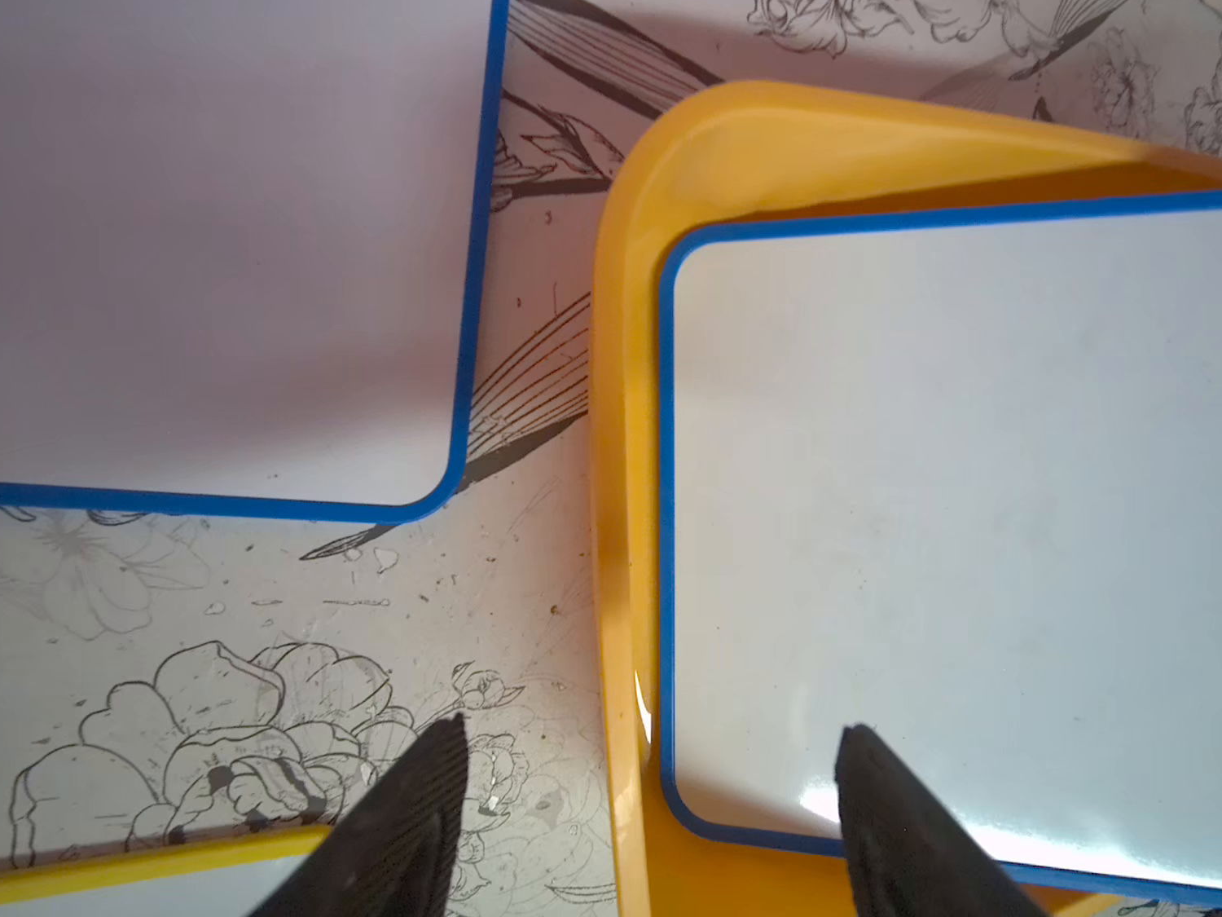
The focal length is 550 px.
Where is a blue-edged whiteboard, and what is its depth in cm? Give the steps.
Location: (1083, 517)
Endpoints: (1061, 206), (1061, 885)
Size in pixels = 885 − 206 = 679 px
Actual size ≈ 20.6 cm
Depth = focal length × actual size ÷ size in pixels = 550 × 20.6 ÷ 679 = 16.7 cm
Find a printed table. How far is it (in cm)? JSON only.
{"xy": [407, 626], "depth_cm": 18.2}
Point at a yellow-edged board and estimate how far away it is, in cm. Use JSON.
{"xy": [112, 895], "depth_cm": 15.7}
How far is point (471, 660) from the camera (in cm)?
18.9
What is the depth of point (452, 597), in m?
0.187
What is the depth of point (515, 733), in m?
0.195
